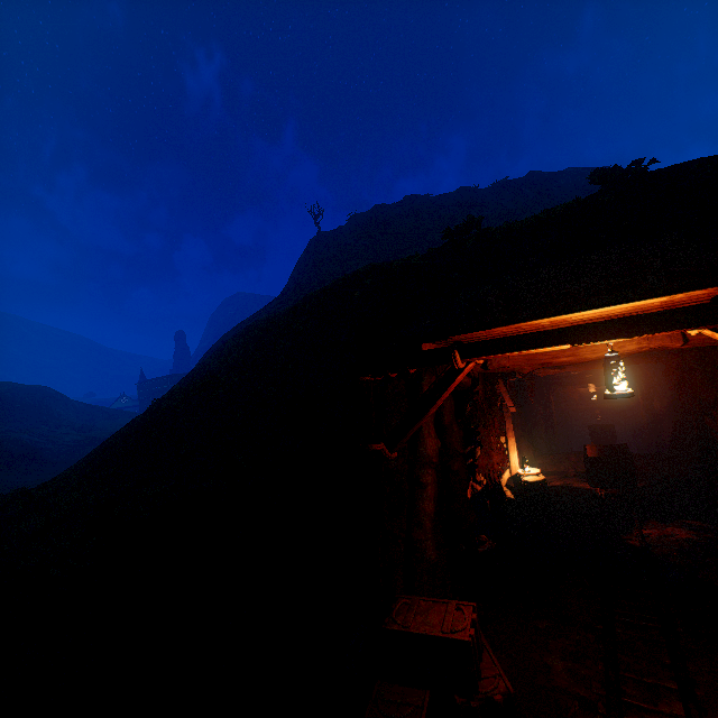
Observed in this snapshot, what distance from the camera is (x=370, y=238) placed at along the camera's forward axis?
35156mm

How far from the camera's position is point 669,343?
464 cm

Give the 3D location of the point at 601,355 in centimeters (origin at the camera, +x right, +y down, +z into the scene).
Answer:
(354, -6, 523)

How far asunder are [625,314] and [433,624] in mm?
4636

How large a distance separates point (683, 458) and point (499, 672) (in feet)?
36.3

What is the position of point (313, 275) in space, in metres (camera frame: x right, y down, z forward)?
(-4.66, -8.58, 36.84)

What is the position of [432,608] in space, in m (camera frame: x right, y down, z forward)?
(0.95, 3.21, 4.62)

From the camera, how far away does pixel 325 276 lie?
33.8 meters

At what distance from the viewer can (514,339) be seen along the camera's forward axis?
12.2 ft

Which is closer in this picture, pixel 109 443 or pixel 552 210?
pixel 552 210

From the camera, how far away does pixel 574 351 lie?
537 centimetres

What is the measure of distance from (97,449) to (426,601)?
13.5 metres

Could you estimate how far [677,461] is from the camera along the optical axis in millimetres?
11273

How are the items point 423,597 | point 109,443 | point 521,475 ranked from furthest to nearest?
point 109,443 → point 521,475 → point 423,597

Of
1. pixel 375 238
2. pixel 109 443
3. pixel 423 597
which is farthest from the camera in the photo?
pixel 375 238

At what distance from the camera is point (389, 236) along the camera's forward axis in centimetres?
3425

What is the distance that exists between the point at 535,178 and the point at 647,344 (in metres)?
39.1

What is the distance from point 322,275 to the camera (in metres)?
34.2

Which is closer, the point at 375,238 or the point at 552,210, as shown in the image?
the point at 552,210

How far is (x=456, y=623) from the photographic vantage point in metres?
4.30

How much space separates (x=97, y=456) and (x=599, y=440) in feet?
66.5

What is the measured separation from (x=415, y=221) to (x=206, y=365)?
2473cm
